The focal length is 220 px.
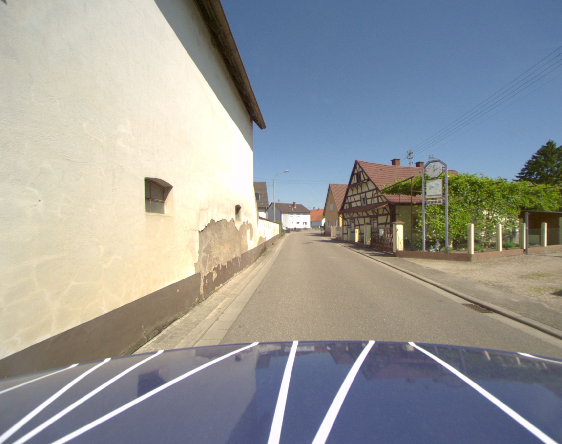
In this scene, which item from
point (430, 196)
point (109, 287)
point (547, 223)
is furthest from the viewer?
point (547, 223)

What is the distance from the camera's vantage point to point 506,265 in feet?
25.9

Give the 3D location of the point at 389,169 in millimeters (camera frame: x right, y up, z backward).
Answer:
(9809, 4686, -19716)

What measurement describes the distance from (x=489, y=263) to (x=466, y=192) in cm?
459

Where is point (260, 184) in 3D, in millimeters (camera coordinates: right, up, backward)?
(-3307, 6537, -39884)

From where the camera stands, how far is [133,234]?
2.79 meters

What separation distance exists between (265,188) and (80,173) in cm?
3737

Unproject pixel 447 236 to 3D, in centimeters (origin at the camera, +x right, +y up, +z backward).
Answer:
(801, -73, -1019)

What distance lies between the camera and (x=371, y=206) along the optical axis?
1771 cm

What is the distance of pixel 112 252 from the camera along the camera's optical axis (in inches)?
98.7

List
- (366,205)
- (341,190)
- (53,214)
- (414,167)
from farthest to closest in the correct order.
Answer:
1. (341,190)
2. (414,167)
3. (366,205)
4. (53,214)

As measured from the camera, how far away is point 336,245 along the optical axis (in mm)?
18402

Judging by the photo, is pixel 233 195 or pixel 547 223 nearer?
pixel 233 195

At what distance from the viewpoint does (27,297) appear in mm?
1764

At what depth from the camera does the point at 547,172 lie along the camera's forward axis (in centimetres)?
3762

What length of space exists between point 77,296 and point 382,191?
47.9 feet

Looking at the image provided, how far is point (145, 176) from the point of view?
3.03 meters

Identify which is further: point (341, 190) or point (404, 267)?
point (341, 190)

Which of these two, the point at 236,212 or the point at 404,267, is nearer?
the point at 236,212

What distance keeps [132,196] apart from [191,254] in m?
1.64

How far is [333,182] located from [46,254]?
119ft

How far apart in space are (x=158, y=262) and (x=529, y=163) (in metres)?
62.4

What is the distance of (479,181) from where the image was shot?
11.4 m
